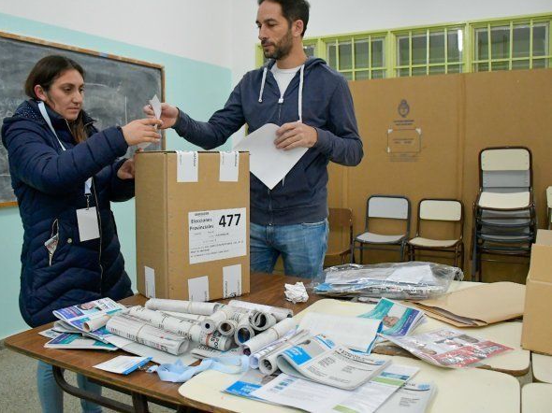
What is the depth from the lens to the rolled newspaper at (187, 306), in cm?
120.3
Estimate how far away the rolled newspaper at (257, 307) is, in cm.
120.0
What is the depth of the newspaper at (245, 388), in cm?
91.3
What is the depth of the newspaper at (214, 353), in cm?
104.7
